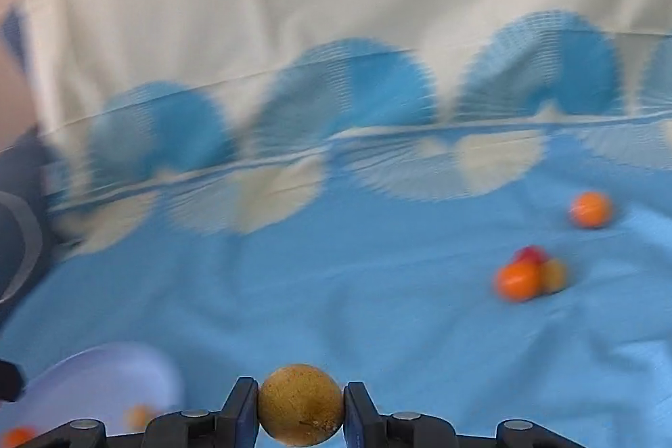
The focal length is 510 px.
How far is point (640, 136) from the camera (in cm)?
55.8
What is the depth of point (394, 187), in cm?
62.2
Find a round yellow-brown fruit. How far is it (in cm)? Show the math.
Position in the image: (301, 404)
Endpoints: (301, 364), (301, 447)
Size in the image = 447 - 364 = 83 px
Actual size ≈ 2.2 cm
Distance = focal length * actual size / size in the image = 510 * 2.2 / 83 = 13.5 cm
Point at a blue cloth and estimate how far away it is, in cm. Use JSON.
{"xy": [646, 396], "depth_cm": 30.2}
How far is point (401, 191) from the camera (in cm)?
61.2
